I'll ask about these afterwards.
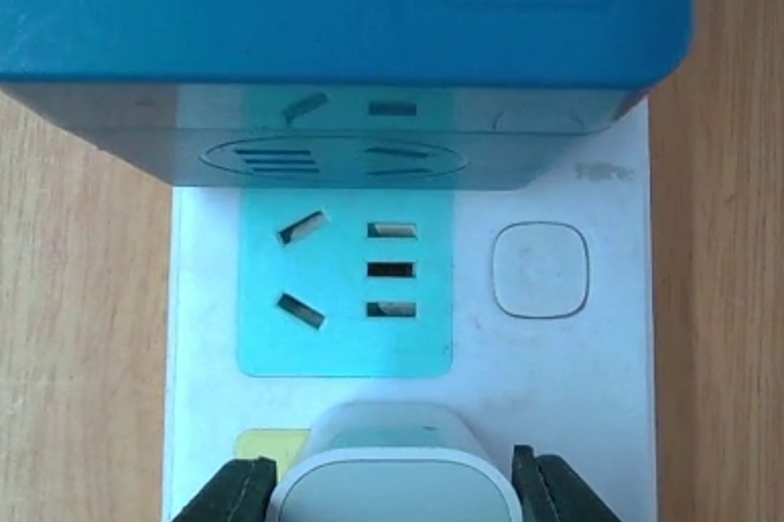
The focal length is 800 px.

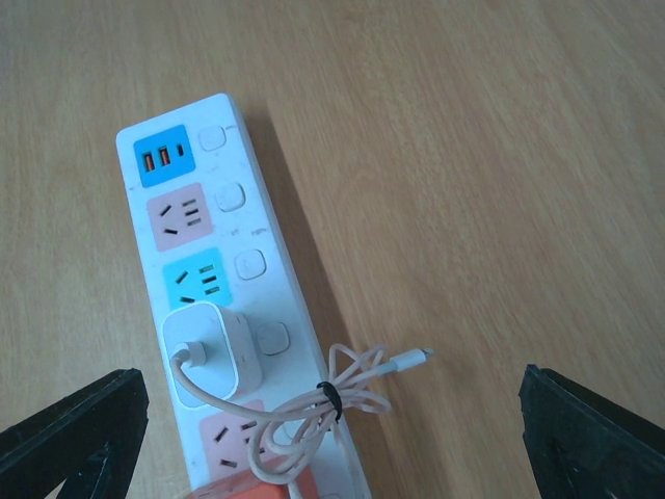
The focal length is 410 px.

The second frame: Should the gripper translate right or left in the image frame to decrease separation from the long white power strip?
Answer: left
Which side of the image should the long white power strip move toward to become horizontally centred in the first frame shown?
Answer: left
